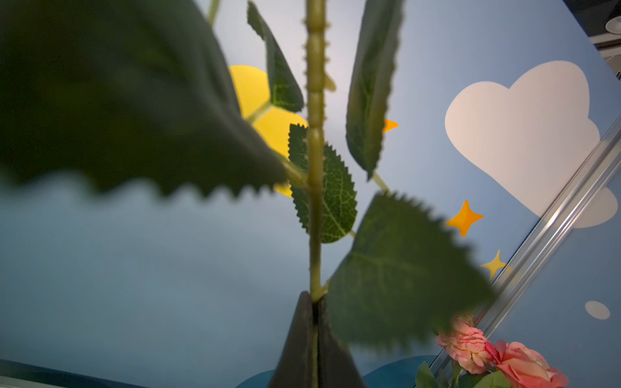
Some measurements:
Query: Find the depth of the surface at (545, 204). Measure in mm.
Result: approximately 439 millimeters
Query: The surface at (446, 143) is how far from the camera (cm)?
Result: approximately 36.2 centimeters
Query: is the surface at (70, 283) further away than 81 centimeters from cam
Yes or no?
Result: no
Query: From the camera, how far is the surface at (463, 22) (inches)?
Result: approximately 12.2 inches
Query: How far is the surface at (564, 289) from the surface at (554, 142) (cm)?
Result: approximately 25.7 centimeters
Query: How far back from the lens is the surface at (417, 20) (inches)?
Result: approximately 11.7 inches
